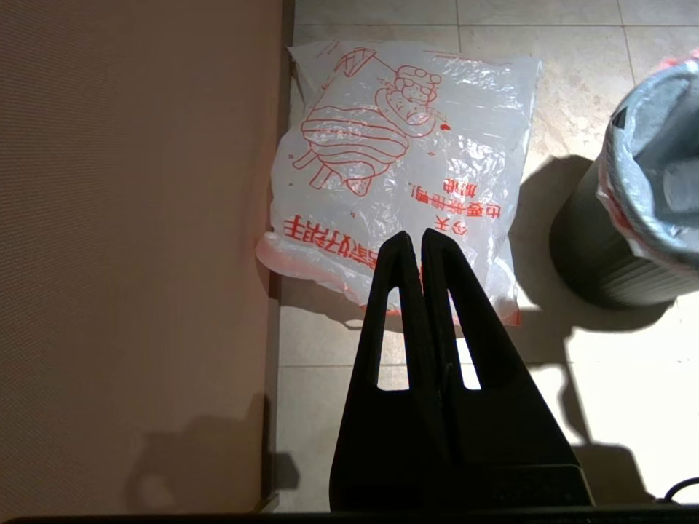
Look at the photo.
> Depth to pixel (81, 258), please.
Looks like 25.7 centimetres.
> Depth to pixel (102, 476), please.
Looks like 28.0 centimetres.
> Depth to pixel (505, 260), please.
Looks like 72.3 centimetres.
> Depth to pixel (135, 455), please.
Looks like 31.5 centimetres.
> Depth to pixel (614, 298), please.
Looks like 67.7 centimetres.
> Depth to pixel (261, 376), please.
Looks like 65.8 centimetres.
